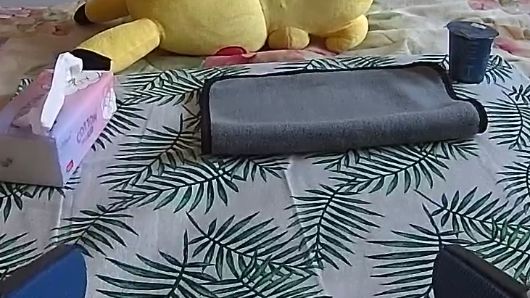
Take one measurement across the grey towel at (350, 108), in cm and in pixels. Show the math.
Real span: about 27.5 cm
Edges: (203, 118), (476, 101)
Span in the image = sqrt((476 - 203)^2 + (118 - 101)^2) = 274 px
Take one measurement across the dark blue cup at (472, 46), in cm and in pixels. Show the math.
Real span: about 7.4 cm
Edges: (472, 22), (472, 83)
Span in the image = 83 - 22 = 61 px
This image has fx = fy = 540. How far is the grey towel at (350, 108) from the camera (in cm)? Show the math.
Depth = focal length * real span / span in the image = 540 * 27.5 / 274 = 54.2 cm
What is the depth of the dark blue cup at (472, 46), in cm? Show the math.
Depth = focal length * real span / span in the image = 540 * 7.4 / 61 = 65.5 cm
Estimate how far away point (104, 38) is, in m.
0.674
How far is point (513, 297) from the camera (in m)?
0.094
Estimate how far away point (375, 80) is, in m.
0.612
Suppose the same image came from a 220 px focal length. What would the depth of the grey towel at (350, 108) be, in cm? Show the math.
Depth = focal length * real span / span in the image = 220 * 27.5 / 274 = 22.1 cm
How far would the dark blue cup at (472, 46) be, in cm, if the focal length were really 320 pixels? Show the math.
Depth = focal length * real span / span in the image = 320 * 7.4 / 61 = 38.8 cm
